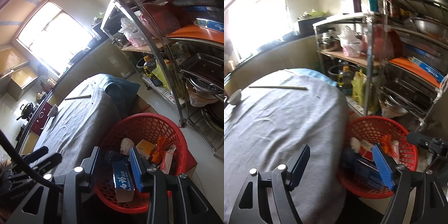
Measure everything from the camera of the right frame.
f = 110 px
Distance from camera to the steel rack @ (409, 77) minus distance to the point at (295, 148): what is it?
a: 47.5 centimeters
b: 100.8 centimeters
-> a
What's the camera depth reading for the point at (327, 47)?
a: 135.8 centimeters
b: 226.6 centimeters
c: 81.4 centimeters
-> c
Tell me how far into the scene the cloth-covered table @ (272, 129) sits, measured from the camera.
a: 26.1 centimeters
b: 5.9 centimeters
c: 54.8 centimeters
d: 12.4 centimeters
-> a
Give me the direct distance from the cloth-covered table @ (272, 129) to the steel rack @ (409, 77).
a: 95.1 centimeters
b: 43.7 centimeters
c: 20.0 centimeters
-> a
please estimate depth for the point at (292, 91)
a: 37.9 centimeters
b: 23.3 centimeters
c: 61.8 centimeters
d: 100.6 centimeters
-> a
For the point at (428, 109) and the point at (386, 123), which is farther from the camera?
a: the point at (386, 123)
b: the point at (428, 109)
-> b
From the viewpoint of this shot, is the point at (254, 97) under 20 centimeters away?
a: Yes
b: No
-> b
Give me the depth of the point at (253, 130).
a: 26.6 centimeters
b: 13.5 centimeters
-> a
